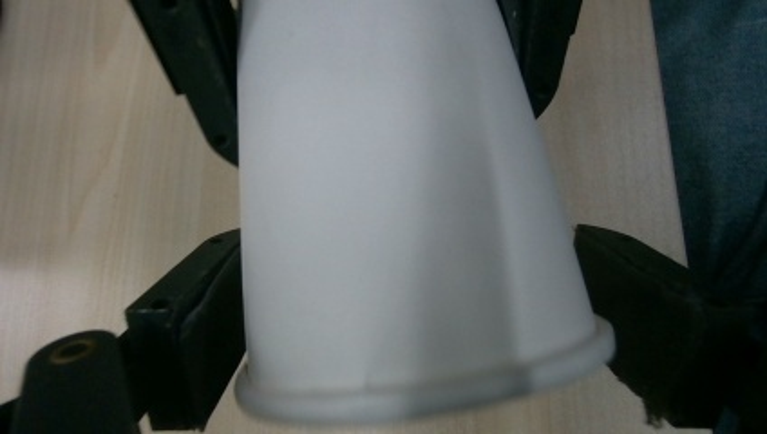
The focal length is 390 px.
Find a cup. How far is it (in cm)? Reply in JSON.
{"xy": [398, 201], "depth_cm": 5.9}
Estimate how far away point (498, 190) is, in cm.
6.2
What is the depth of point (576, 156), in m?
0.149
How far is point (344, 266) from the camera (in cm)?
5.8
